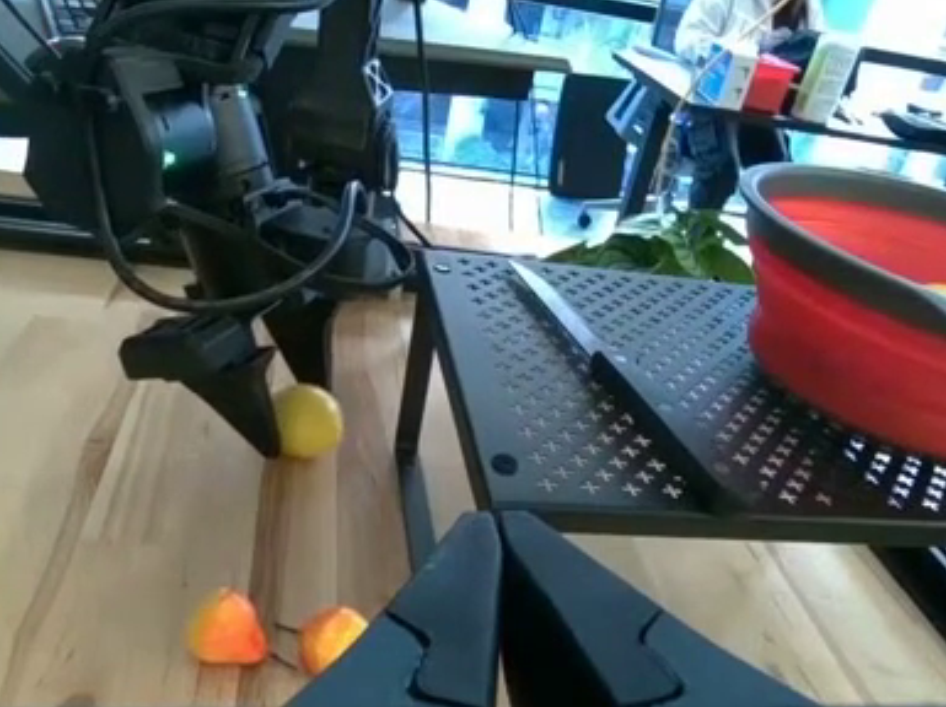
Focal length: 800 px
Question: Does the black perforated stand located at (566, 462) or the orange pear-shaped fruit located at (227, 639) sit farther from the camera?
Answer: The orange pear-shaped fruit

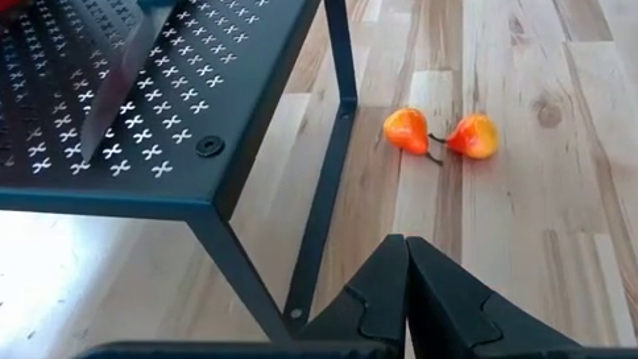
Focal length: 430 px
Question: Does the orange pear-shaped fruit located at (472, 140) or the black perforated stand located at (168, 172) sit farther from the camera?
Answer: The orange pear-shaped fruit

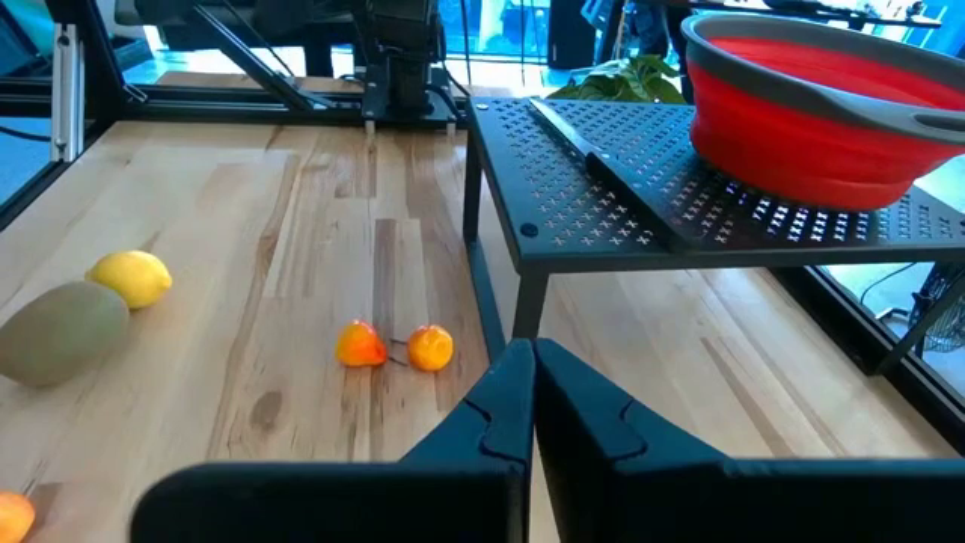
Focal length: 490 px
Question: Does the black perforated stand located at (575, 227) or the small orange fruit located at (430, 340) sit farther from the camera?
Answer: The small orange fruit

